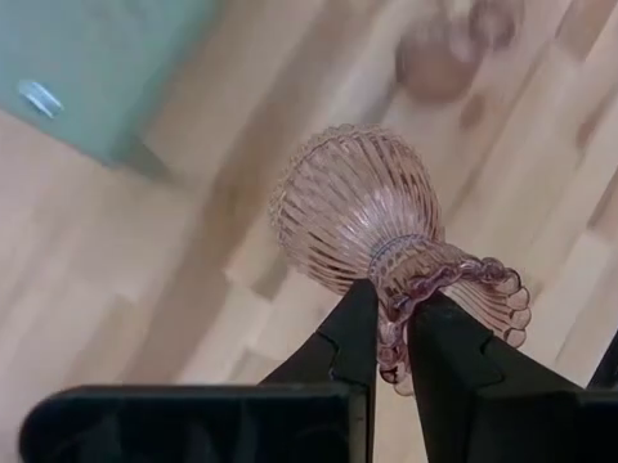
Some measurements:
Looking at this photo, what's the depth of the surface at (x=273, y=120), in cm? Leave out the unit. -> 32.5
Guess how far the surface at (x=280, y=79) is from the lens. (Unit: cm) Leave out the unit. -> 32.4
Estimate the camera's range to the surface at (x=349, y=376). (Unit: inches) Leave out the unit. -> 2.4
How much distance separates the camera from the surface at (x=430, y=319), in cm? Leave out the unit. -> 7.9
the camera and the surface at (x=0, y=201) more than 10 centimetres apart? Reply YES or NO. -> YES
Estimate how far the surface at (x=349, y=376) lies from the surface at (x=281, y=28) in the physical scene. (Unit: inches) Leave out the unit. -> 12.4
